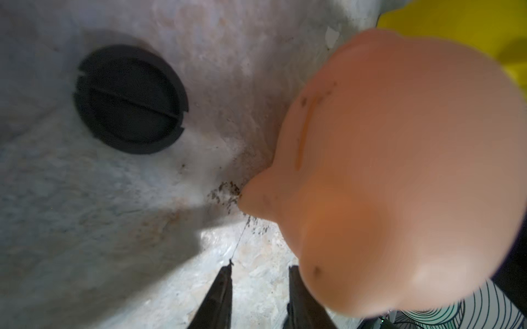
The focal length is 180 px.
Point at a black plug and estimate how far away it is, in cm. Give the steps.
Position in the image: (129, 99)
Edges: (121, 150), (141, 48)
Span in pixels = √((141 - 121)² + (150 - 48)²) = 104 px
Actual span ≈ 3.6 cm
Depth = focal length · actual span / span in pixels = 180 · 3.6 / 104 = 6.2 cm
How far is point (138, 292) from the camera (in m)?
0.089
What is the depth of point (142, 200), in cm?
8.2
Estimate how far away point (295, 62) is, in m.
0.124
